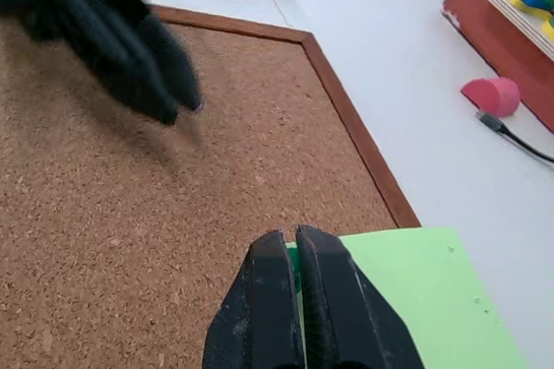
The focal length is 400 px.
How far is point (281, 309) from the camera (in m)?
0.067
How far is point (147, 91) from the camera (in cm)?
17.7
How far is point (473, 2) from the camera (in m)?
0.486
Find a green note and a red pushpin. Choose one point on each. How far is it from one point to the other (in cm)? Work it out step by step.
Green note: pixel (421, 269), depth ≈ 11.9 cm
Red pushpin: pixel (495, 95), depth ≈ 38.2 cm
Difference across the image ≈ 22.2 cm
Depth difference = 38.2 − 11.9 = 26.3 cm
Straight-line distance = √(difference across the image² + depth difference²) = √(22.2² + 26.3²) = 34.4 cm
